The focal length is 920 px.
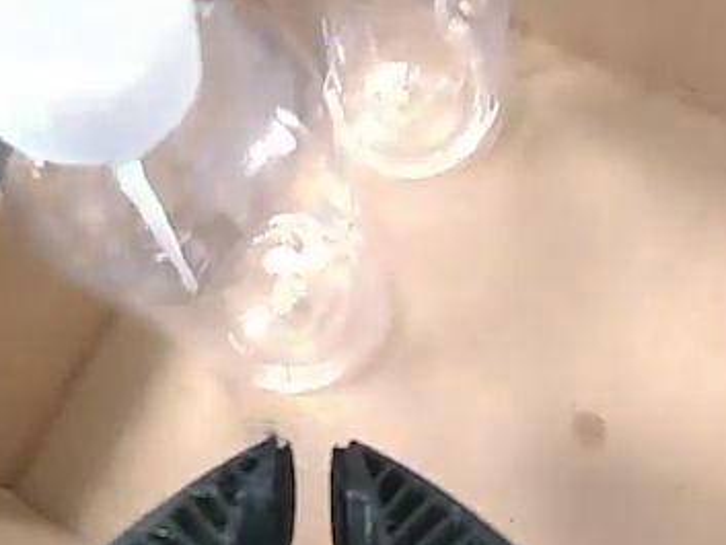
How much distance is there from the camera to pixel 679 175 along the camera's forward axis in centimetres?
19.3

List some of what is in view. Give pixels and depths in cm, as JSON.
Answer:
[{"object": "box floor", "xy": [667, 377], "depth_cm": 18.2}]

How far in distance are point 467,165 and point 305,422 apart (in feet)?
0.210

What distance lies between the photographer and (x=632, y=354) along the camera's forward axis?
0.184 meters

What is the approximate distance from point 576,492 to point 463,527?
78 millimetres

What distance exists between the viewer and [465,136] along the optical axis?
0.197m

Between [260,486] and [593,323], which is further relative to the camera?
[593,323]

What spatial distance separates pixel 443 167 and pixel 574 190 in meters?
0.028

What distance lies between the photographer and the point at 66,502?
7.42 inches

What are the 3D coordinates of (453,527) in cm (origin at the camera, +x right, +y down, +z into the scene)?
(1.1, 3.0, 10.8)

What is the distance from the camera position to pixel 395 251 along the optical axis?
0.644 ft

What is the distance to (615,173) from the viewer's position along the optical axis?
0.194 meters

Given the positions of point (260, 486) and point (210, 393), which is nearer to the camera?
point (260, 486)

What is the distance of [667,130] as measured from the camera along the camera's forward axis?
19.5 cm

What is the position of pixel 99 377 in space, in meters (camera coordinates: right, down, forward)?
(-0.054, 0.022, 0.193)

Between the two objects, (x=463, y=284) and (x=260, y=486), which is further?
(x=463, y=284)

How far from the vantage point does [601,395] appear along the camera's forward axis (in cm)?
18.3

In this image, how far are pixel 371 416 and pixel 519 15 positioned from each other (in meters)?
0.089
